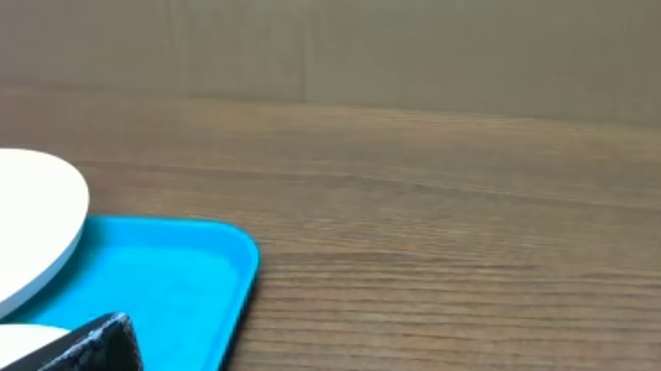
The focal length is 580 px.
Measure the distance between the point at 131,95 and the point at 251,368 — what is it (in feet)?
1.43

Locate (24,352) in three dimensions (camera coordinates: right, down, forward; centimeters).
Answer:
(-15.6, 8.5, 33.3)

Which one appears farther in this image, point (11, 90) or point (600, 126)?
point (11, 90)

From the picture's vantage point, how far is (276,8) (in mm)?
607

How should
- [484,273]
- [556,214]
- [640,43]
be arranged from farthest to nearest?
1. [640,43]
2. [556,214]
3. [484,273]

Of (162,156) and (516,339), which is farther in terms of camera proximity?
(162,156)

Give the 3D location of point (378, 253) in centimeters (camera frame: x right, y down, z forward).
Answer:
(3.5, 4.7, 41.2)

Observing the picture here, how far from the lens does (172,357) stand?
0.34 meters

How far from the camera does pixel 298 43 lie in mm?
621

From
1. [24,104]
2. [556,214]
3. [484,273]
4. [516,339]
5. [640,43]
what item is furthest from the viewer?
[24,104]

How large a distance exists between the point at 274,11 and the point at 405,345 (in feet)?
1.30

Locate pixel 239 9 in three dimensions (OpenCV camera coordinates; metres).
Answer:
(-0.095, -0.186, 0.618)

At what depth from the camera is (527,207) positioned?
453 mm

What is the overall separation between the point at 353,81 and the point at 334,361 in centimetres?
36.2

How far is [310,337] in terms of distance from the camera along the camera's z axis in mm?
349

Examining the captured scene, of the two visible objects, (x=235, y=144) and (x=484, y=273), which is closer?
(x=484, y=273)

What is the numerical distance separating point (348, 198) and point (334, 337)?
0.15 meters

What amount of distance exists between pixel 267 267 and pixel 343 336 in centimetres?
8.2

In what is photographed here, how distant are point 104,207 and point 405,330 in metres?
0.26

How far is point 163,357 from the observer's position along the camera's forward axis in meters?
0.34

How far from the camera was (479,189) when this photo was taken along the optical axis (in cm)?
47.8

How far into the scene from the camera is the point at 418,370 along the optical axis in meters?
0.32

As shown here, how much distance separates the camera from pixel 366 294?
1.236 ft
